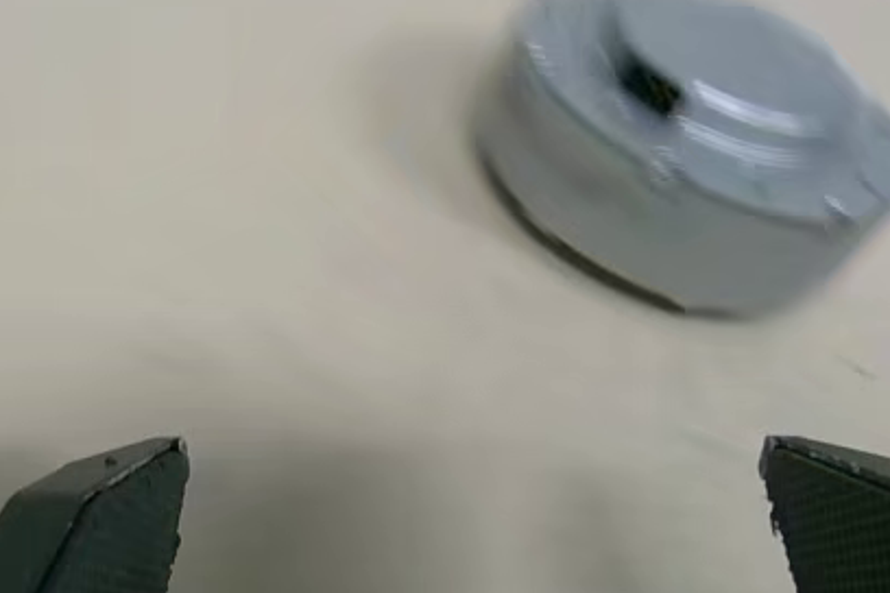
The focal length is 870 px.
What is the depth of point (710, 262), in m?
0.157
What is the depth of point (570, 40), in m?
0.160
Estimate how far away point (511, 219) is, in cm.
17.5
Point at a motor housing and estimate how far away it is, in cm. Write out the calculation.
Location: (624, 230)
Edges: (504, 52), (870, 235)
Size in pixels = sqrt((870 - 504)**2 + (235 - 52)**2) = 409 px
Physical size ~ 7.7 cm
Distance = focal length * physical size / size in pixels = 870 * 7.7 / 409 = 16.4 cm
